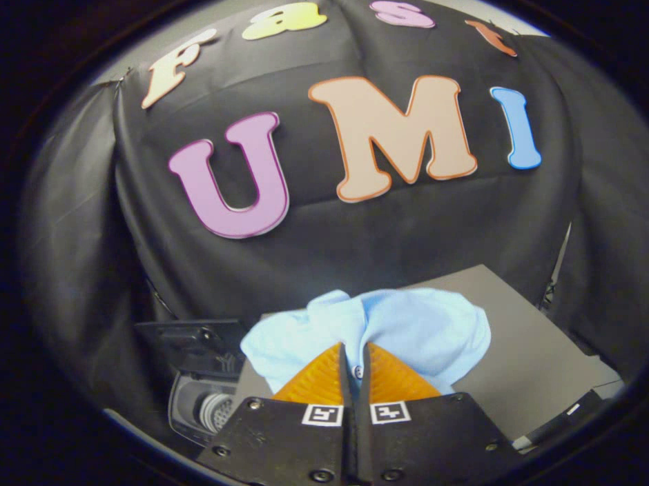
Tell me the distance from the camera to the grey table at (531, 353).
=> I'd estimate 11.9 cm.
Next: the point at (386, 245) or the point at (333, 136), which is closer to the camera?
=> Closer: the point at (333, 136)
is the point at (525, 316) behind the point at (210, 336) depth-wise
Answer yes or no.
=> no
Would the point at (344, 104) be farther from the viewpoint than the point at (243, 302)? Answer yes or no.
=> no
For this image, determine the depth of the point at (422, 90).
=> The depth is 33.9 cm.
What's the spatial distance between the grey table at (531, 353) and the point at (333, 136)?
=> It comes to 50.6 cm.
